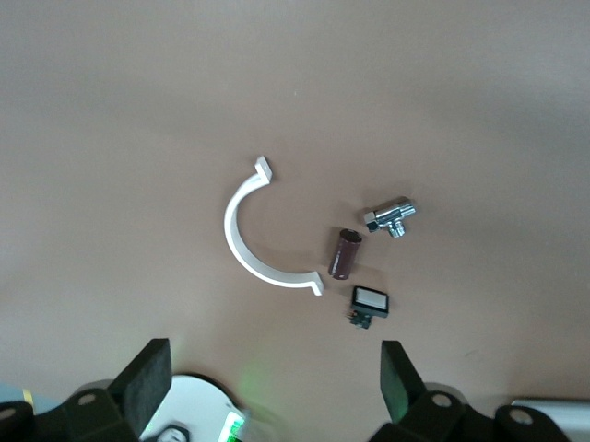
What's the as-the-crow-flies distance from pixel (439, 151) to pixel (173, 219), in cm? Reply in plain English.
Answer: Pixel (173, 219) lies at a distance from pixel (439, 151) of about 35.4 cm.
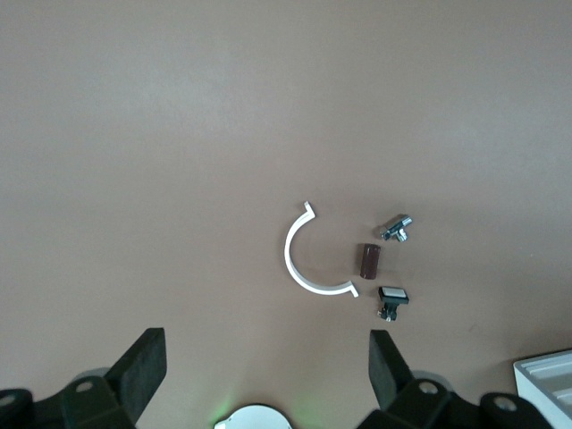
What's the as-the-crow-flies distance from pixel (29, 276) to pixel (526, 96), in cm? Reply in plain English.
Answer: Pixel (526, 96) lies at a distance from pixel (29, 276) of about 98.7 cm.
